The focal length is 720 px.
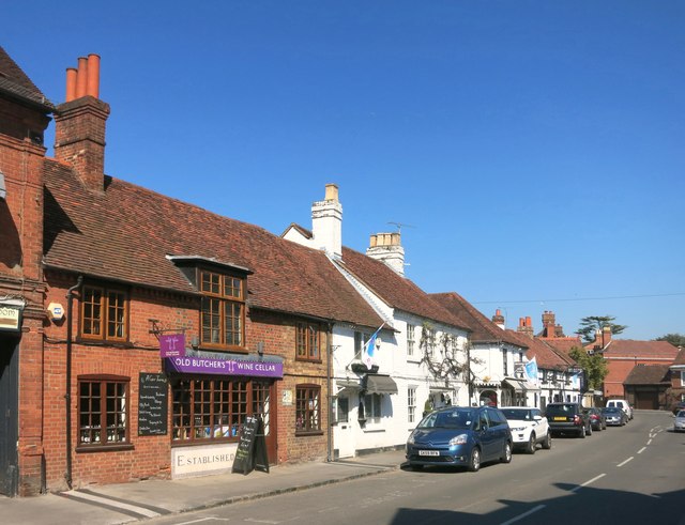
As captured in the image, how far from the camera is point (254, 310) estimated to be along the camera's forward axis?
19141 mm

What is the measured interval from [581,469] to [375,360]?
8.65 m

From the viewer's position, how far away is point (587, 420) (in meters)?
36.9

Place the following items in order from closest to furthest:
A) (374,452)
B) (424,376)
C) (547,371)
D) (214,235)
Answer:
(214,235) → (374,452) → (424,376) → (547,371)

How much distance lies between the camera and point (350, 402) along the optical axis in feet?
78.5

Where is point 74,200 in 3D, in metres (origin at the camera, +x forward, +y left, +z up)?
(16.64, 6.21, 1.44)

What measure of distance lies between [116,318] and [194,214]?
6867 mm

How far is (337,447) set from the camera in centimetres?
2280

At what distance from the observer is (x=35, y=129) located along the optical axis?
14227 millimetres

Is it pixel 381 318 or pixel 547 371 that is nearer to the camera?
pixel 381 318

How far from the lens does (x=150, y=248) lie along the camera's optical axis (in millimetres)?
17344

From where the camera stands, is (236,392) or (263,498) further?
(236,392)

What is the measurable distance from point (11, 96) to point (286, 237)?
16956mm

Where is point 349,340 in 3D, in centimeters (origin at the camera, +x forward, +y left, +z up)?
(2412, -23, -262)

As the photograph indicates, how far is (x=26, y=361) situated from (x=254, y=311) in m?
6.93

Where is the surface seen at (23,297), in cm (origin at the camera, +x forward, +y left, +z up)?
(1328, 591, -65)

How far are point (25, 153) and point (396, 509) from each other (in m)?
9.68

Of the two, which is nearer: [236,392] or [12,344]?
[12,344]

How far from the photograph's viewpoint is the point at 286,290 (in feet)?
70.7

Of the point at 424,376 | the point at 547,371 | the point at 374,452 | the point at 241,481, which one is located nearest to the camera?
the point at 241,481

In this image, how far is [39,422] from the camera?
522 inches

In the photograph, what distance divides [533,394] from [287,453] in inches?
1346

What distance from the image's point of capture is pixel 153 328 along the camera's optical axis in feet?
52.5
